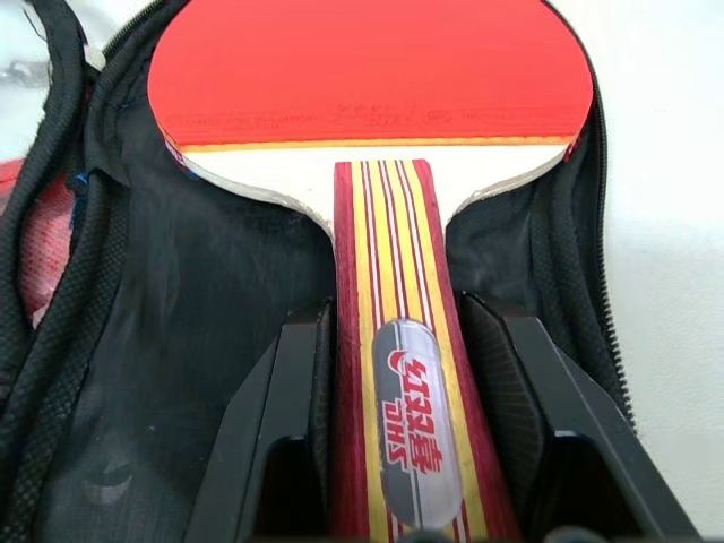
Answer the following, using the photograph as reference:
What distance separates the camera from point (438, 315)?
8.5cm

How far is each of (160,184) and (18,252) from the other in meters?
0.041

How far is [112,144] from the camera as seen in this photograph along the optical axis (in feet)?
0.454

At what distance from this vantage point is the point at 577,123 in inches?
4.96

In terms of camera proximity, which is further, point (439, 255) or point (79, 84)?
point (79, 84)

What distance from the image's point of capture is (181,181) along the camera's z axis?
5.26 inches

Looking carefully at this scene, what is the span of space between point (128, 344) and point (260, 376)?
0.169 ft

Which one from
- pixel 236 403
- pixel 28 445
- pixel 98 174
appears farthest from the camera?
pixel 98 174

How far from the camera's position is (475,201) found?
0.410 feet

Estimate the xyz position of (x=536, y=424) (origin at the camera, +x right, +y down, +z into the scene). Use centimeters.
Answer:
(2.4, 2.1, 6.1)

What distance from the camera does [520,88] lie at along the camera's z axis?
130 millimetres

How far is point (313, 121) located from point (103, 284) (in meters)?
0.069

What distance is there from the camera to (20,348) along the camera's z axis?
0.097 metres

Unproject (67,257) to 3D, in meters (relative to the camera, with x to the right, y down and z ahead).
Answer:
(-0.073, -0.004, 0.112)

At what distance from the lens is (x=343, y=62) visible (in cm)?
13.3

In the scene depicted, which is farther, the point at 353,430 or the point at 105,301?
the point at 105,301

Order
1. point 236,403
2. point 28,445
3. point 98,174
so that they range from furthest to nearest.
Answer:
1. point 98,174
2. point 28,445
3. point 236,403

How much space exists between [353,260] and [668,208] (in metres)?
0.103

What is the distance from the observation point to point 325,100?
12.6 cm

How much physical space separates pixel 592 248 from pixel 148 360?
120mm

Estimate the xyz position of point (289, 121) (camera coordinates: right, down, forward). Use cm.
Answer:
(-1.9, -4.1, 12.2)

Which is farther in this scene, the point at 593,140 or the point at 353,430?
the point at 593,140

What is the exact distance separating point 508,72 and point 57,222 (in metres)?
0.133
